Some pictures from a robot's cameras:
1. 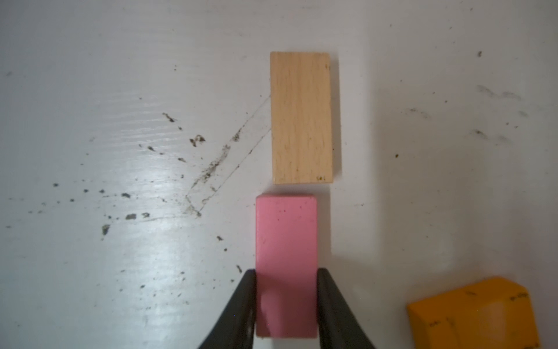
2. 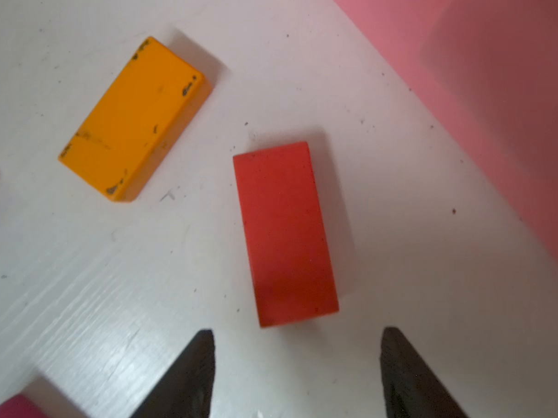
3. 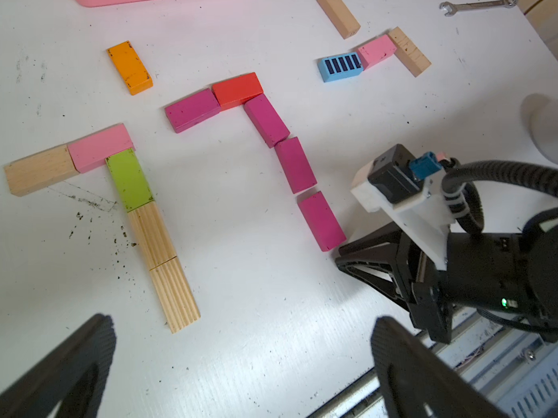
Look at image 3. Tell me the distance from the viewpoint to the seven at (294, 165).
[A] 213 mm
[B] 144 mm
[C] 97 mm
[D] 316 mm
D
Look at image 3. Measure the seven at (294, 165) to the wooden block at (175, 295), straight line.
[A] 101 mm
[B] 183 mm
B
